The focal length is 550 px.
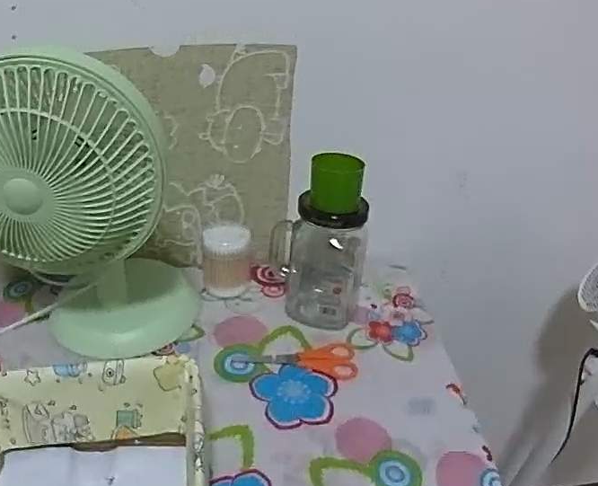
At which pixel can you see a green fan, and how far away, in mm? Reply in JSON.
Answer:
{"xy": [53, 189], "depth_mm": 405}

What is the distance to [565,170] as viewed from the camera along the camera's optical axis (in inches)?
28.66

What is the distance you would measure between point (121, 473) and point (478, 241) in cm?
57.2

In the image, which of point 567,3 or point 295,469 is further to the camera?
point 567,3

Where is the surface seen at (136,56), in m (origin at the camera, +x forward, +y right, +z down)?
(0.578, -0.170, -0.217)

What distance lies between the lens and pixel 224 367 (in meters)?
0.550

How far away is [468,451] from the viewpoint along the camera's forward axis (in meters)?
0.478

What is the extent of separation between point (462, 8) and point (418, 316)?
0.381 m

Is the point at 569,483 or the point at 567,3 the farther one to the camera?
the point at 569,483

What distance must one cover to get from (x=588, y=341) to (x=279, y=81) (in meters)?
0.698

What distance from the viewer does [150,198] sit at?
449mm

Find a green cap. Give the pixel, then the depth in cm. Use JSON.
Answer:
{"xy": [337, 183], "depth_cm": 53.9}

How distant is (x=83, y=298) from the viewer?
0.600m

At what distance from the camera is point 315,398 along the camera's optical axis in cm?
52.2

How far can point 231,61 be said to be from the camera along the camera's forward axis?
60.1 cm

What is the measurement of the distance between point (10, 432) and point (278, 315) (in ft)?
1.067

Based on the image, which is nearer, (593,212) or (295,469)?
(295,469)

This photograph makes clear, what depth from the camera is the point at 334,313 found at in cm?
59.8

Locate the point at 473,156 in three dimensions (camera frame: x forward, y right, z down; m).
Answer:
(0.703, 0.228, -0.123)
